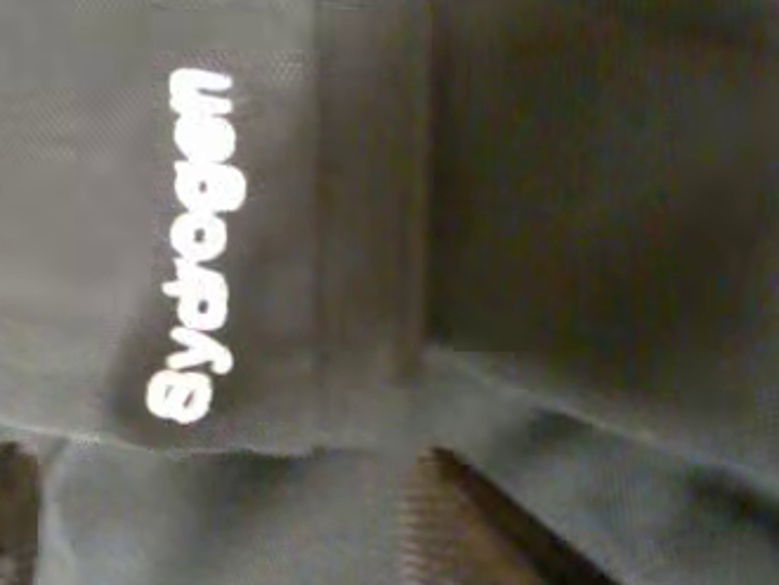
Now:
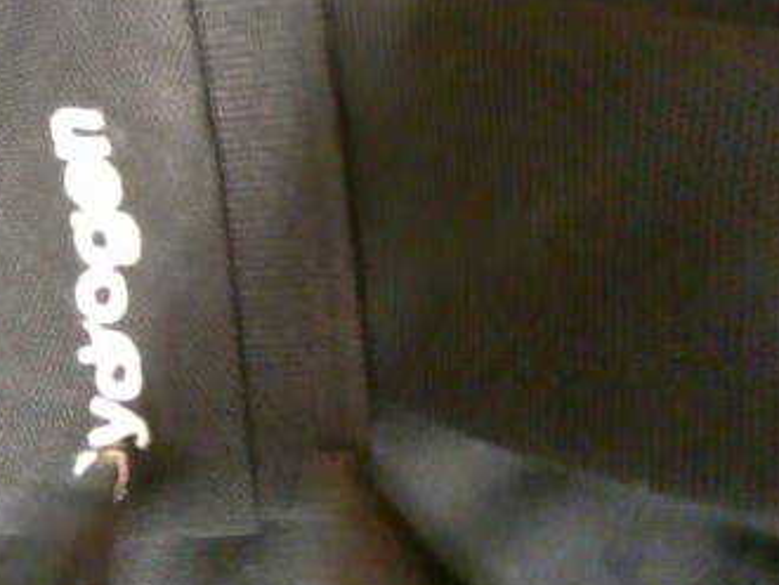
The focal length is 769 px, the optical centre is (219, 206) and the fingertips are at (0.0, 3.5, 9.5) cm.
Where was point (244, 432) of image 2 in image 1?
[315, 366]
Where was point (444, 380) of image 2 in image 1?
[491, 332]
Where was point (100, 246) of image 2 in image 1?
[201, 193]
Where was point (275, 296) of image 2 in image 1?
[355, 251]
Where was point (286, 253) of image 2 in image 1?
[371, 217]
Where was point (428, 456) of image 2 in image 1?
[455, 396]
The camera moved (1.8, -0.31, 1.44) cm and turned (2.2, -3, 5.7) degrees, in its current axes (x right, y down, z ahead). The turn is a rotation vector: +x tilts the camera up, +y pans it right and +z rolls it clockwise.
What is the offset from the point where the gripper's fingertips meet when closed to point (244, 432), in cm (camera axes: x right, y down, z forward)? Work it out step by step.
Match in image 1: (315, 366)
Lens distortion: small
Without the rotation = (315, 366) rotated by (-2.2, 3, -5.7) degrees = (374, 386)
Parallax in x = 374 − 244 = 130 px
Pixels from centre = 374 − 219 = 155 px
Depth = (focal length × move right − pixels from centre × move ahead) / parallax = (769 × 1.8 − 155 × 1.44) / 130 = (1384.2 − 223.2) / 130 = 1161 / 130 = 8.9 cm
Right of the camera = (x − centre x) × depth / focal length = (244 − 219) × 8.9 / 769 = 0.3 cm
Down from the camera = (y − centre y) × depth / focal length = (432 − 206) × 8.9 / 769 = 2.6 cm
From the fingertips = (right, down, depth) − fingertips = (0.3, 2.6, 8.9) − (0.0, 3.5, 9.5) = (0.3, -0.9, -0.6) cm
Between the fingers? maybe
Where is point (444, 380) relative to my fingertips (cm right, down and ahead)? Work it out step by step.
Match in image 1: (491, 332)
Lens distortion: small
Without the rotation = (491, 332) rotated by (-2.2, 3, -5.7) degrees = (552, 335)
Parallax in x = 552 − 444 = 108 px
Pixels from centre = 552 − 219 = 333 px
Depth = (focal length × move right − pixels from centre × move ahead) / parallax = (769 × 1.8 − 333 × 1.44) / 108 = (1384.2 − 479.52) / 108 = 904.68 / 108 = 8.4 cm
Right of the camera = (x − centre x) × depth / focal length = (444 − 219) × 8.4 / 769 = 2.5 cm
Down from the camera = (y − centre y) × depth / focal length = (380 − 206) × 8.4 / 769 = 1.9 cm
From the fingertips = (right, down, depth) − fingertips = (2.5, 1.9, 8.4) − (0.0, 3.5, 9.5) = (2.5, -1.6, -1.1) cm
Between the fingers? no
